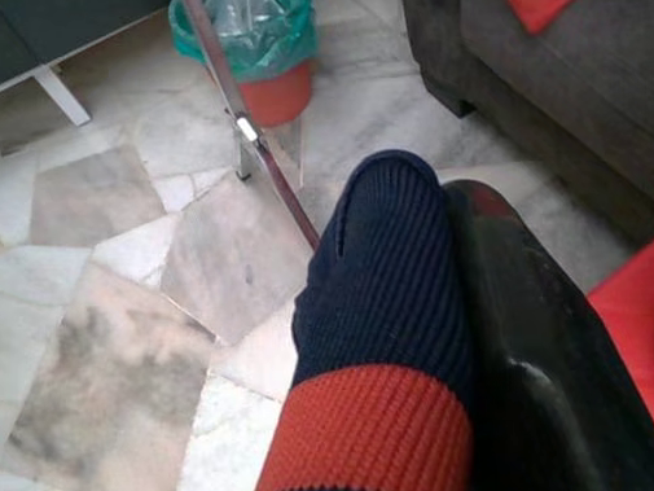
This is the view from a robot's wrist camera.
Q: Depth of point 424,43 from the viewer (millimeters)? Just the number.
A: 884
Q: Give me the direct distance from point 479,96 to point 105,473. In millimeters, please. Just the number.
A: 814
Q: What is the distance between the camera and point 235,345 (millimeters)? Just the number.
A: 838
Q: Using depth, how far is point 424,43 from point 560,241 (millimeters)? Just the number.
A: 413
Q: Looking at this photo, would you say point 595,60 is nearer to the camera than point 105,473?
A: yes
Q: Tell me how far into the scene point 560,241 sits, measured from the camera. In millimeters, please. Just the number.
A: 817
